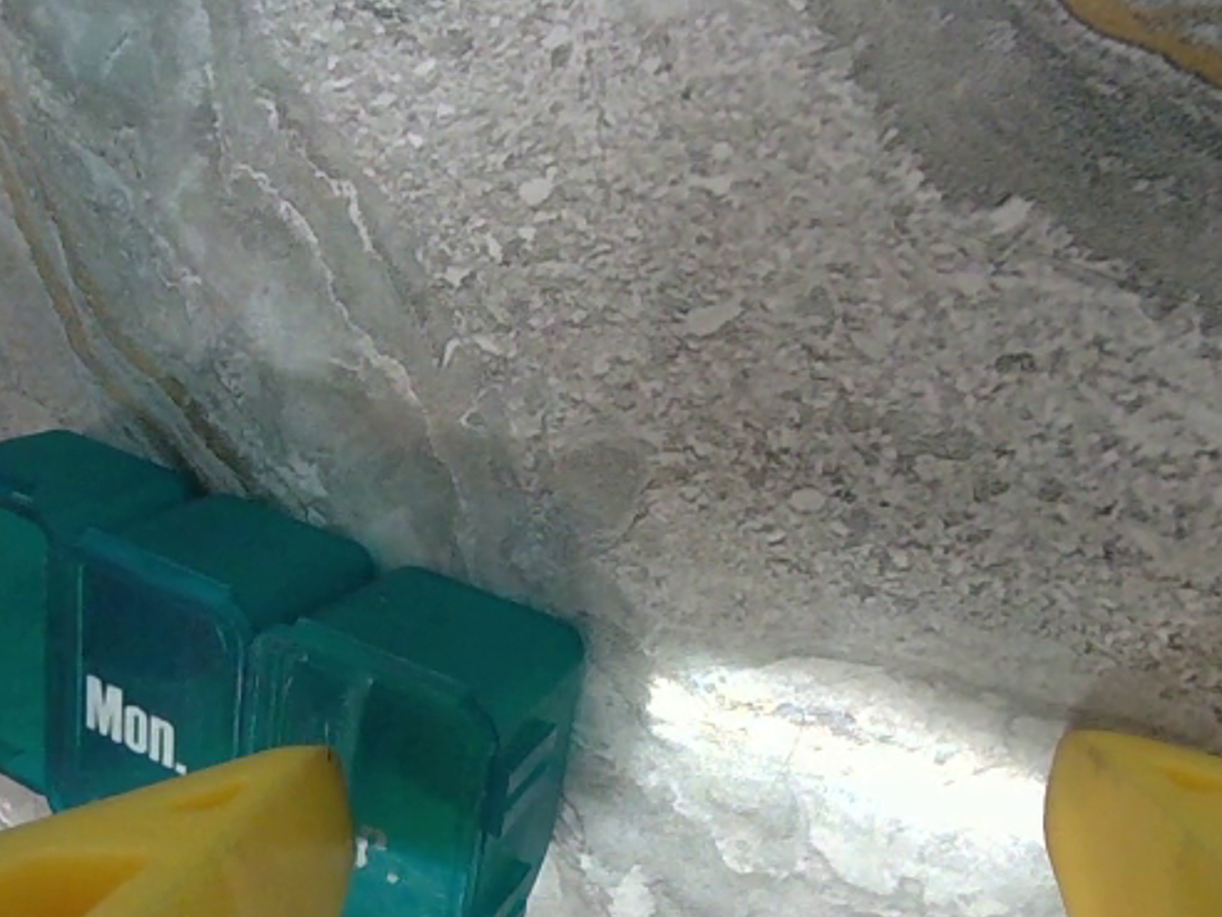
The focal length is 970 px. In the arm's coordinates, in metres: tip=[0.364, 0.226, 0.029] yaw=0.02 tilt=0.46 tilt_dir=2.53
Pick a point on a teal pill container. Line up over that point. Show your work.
Teal pill container: at (264, 654)
Spot straight below the gripper: (744, 723)
Offset right in the picture: about -0.042 m
Offset up in the picture: about 0.013 m
Picture right, in the arm's axes = (cos(yaw), sin(yaw)) = (cos(0.02), sin(0.02)) = (1.000, 0.020)
Picture up, in the arm's axes = (-sin(yaw), cos(yaw)) = (-0.020, 1.000)
Move = offset right * picture right + offset up * picture up = -0.042 * (1.000, 0.020) + 0.013 * (-0.020, 1.000) = (-0.042, 0.012) m
Goal = tip + move = (0.364, 0.226) + (-0.042, 0.012) = (0.322, 0.238) m
Length of the move = sqrt((-0.042)^2 + 0.012^2) = 0.044 m
Lined up already (within 0.02 m)? 0.044 >= 0.02, so no
